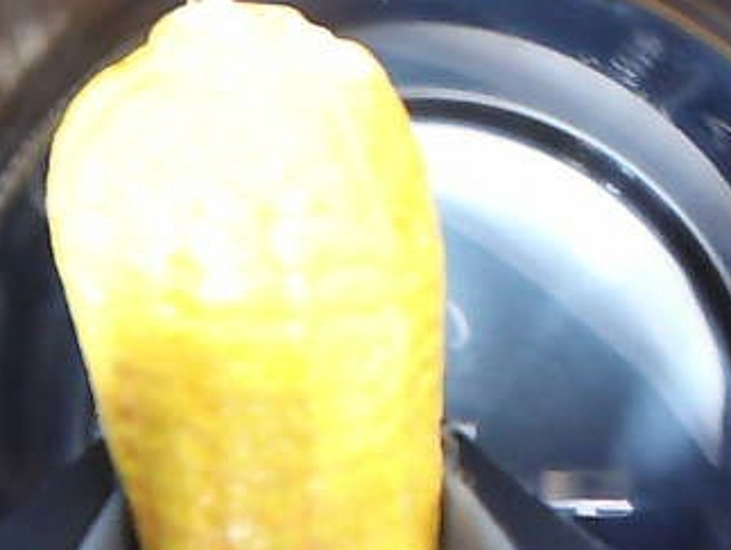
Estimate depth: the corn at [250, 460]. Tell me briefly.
The corn at [250, 460] sits 98 mm from the camera.

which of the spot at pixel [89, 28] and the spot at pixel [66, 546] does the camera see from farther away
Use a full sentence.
Of the two, the spot at pixel [89, 28] and the spot at pixel [66, 546], the farther is the spot at pixel [89, 28].

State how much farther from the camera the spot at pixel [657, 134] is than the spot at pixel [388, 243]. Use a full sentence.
The depth gap between the spot at pixel [388, 243] and the farther spot at pixel [657, 134] is 111 mm.

